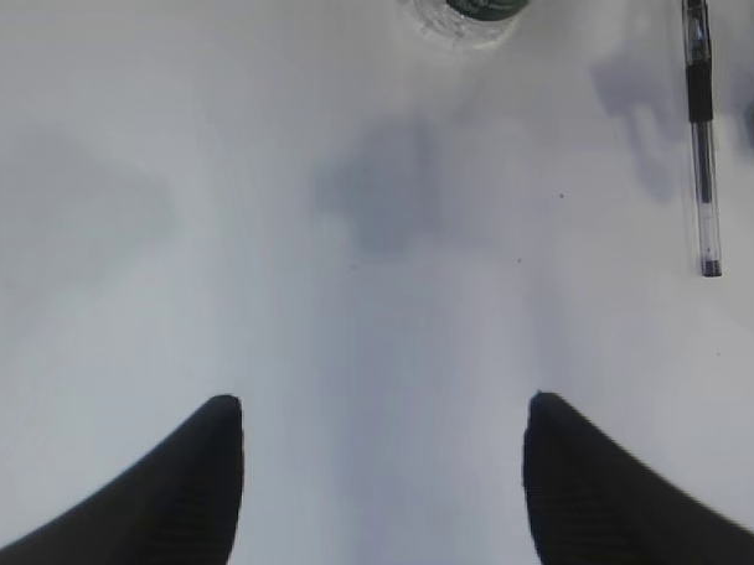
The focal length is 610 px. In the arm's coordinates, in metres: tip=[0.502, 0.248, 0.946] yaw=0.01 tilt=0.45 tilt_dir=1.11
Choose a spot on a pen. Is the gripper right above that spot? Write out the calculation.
Pen: pixel (697, 30)
Spot straight below the gripper: (303, 354)
Offset right in the image ≈ 0.205 m
Offset up in the image ≈ 0.170 m
Image right, in the arm's axes = (cos(yaw), sin(yaw)) = (cos(0.01), sin(0.01)) = (1.000, 0.010)
Image up, in the arm's axes = (-sin(yaw), cos(yaw)) = (-0.010, 1.000)
Move = offset right * image right + offset up * image up = 0.205 * (1.000, 0.010) + 0.170 * (-0.010, 1.000) = (0.203, 0.172) m
Target = tip + move = (0.502, 0.248) + (0.203, 0.172) = (0.705, 0.420) m
Distance to move = sqrt(0.203^2 + 0.172^2) = 0.266 m
Lined up (within 0.02 m)? 0.266 >= 0.02, so no
